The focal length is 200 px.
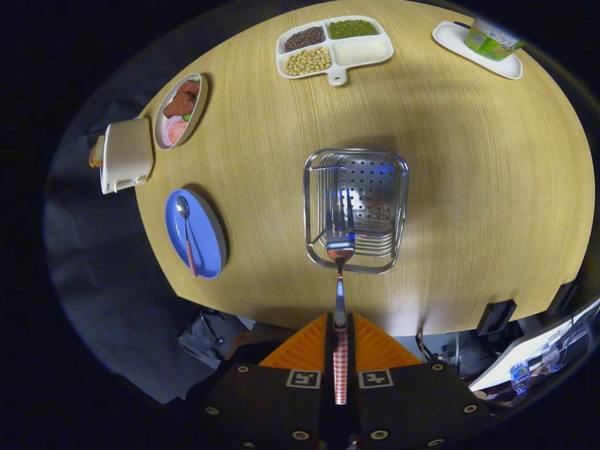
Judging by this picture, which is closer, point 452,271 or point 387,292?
point 452,271

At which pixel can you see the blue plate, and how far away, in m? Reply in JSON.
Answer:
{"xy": [202, 240], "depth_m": 0.400}

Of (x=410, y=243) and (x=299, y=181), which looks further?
(x=299, y=181)

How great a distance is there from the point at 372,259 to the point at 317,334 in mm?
168

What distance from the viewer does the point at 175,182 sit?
1.281 ft

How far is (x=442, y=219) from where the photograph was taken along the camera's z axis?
19.0 cm

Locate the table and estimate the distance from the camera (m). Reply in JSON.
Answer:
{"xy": [485, 187], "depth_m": 0.153}

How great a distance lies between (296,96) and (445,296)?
37.1 cm

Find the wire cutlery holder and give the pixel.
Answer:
[355, 209]

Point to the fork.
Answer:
(340, 250)

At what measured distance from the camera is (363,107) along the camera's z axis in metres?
0.189

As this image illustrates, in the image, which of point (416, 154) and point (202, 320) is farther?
point (202, 320)

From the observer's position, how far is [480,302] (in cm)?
18.9

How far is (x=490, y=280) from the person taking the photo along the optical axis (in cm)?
17.5

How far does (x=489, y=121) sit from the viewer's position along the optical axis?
0.122 meters

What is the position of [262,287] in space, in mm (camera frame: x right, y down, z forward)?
(-75, 132, 368)

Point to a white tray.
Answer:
(455, 37)

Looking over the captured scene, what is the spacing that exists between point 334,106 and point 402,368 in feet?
0.893

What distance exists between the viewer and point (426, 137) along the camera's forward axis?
0.170 m

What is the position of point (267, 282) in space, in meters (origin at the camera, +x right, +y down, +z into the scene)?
(-0.063, 0.118, 0.357)

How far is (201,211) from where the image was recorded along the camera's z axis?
0.362 m

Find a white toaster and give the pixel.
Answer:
(125,155)

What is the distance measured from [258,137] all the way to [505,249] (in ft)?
1.232
